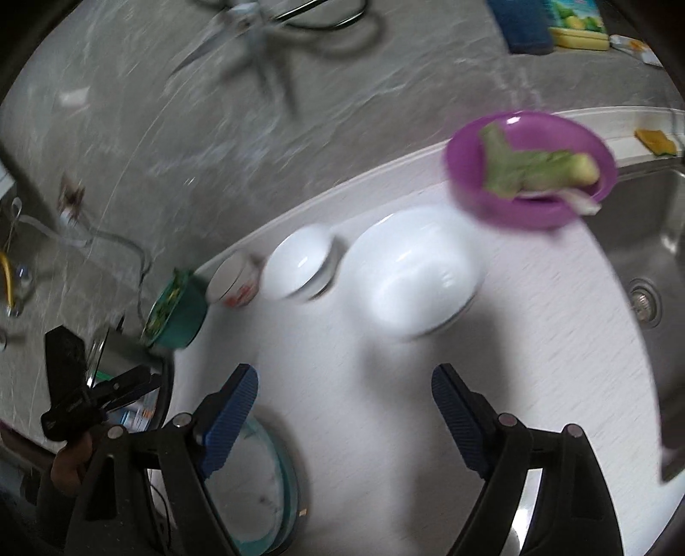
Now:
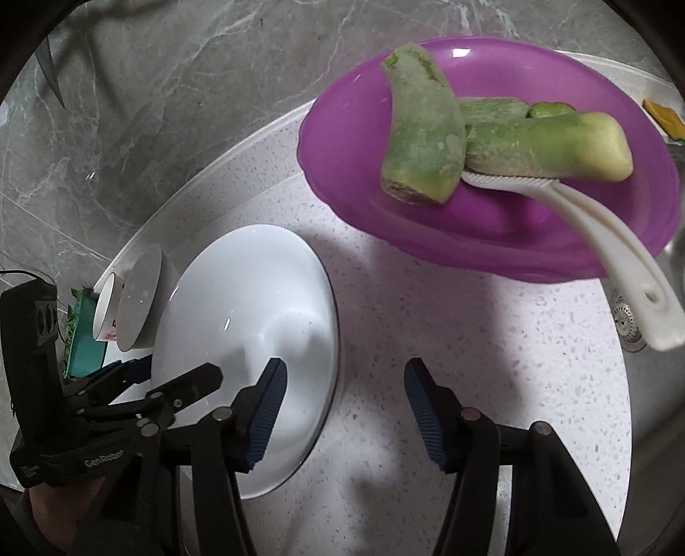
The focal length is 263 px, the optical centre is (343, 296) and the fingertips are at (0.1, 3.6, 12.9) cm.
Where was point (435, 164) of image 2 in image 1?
[507, 183]
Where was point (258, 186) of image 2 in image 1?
[391, 196]
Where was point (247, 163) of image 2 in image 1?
[384, 180]
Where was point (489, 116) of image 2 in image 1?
[530, 161]
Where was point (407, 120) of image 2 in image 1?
[494, 163]
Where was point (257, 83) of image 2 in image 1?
[400, 129]
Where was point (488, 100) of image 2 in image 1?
[529, 152]
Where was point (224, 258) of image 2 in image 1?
[399, 224]
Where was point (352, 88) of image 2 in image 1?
[461, 143]
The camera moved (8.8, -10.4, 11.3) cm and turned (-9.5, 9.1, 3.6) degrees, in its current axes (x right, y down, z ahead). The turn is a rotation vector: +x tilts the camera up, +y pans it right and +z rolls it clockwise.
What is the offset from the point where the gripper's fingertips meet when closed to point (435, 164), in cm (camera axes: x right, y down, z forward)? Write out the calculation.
Match in image 1: (507, 183)
Lens distortion: too large to triangulate
Depth by eye ≈ 11.2 cm
Right of the camera ≈ 4.5 cm
Down from the camera ≈ -6.5 cm
Offset = (right, down, depth) - fingertips = (4.5, -6.5, 11.2) - (0.1, 3.6, 12.9) = (4.4, -10.1, -1.7) cm
Between the fingers? no
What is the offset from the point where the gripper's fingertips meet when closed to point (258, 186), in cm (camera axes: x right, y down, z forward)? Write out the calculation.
Match in image 1: (391, 196)
Lens distortion: too large to triangulate
Depth by eye ≈ 25.1 cm
Right of the camera ≈ -9.0 cm
Down from the camera ≈ -11.6 cm
Offset = (right, down, depth) - fingertips = (-9.0, -11.6, 25.1) - (0.1, 3.6, 12.9) = (-9.1, -15.2, 12.2) cm
Between the fingers? no
